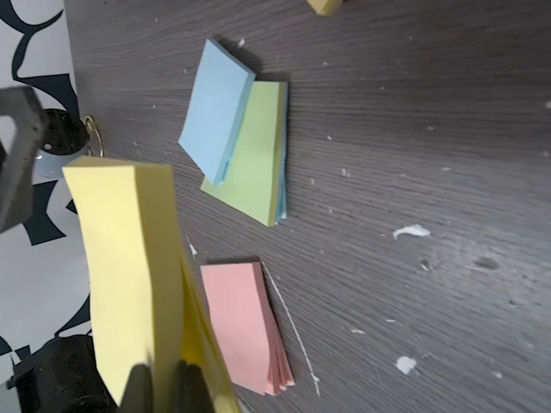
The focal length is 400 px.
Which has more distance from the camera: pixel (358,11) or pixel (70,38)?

Pixel (70,38).

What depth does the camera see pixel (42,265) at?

62.2 cm.

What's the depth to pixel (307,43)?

20.1 cm.

